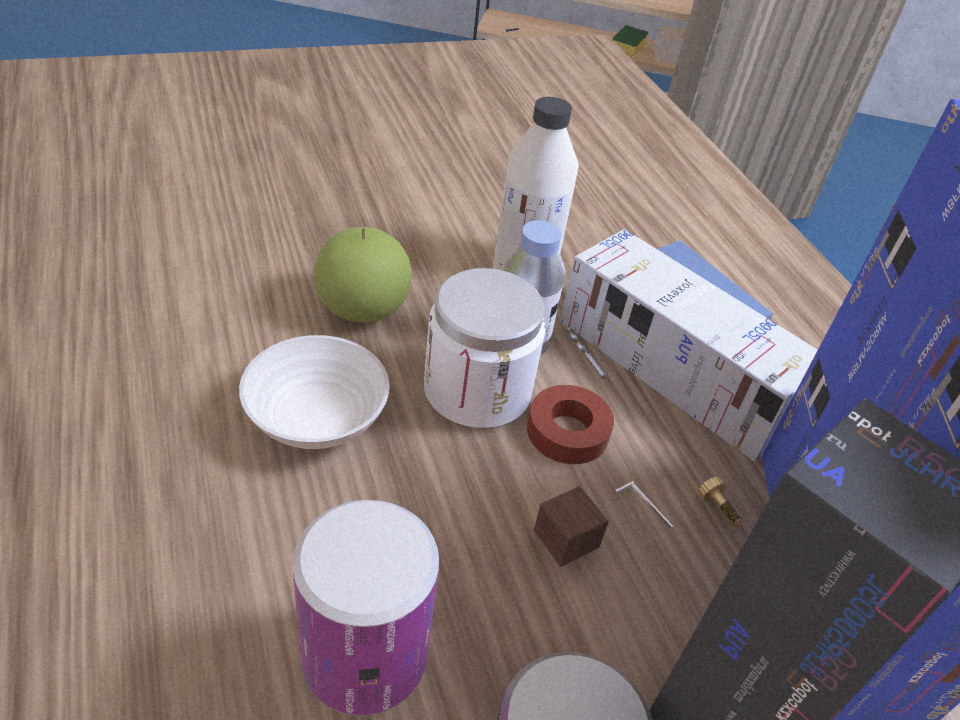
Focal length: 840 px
depth of the can at (x=364, y=604)
Report lengths in centimetres.
40.8
The box at (x=686, y=339) is how far from the camera, in centimetres?
64.3
Is the bolt at (x=715, y=494) nearer than 86 cm to the camera or not?
yep
Give me the depth of the point at (x=494, y=15). Report lengths in centimetres.
228.9
Estimate the true distance between the point at (x=664, y=293) and the bolt at (x=715, y=494). Report lengths in centimetres.
16.4
I need to know: is the bottle at (x=538, y=177) over 150 cm from the camera?
nope
Work out how far the point at (x=24, y=326) is from the camera's viewpoint. Report lengths in centimetres.
67.0
